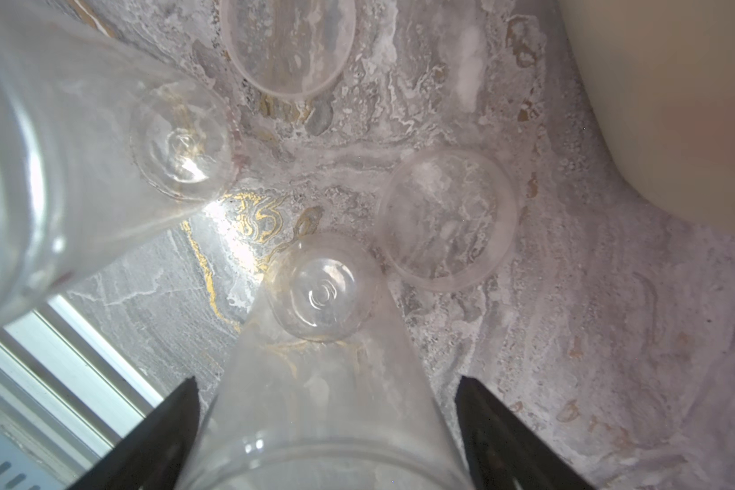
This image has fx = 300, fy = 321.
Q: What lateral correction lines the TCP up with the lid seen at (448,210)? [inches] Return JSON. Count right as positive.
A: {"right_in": 2.4}
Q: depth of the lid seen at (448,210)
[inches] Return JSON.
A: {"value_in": 6.0}
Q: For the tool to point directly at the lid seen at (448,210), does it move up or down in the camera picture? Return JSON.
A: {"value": "up"}
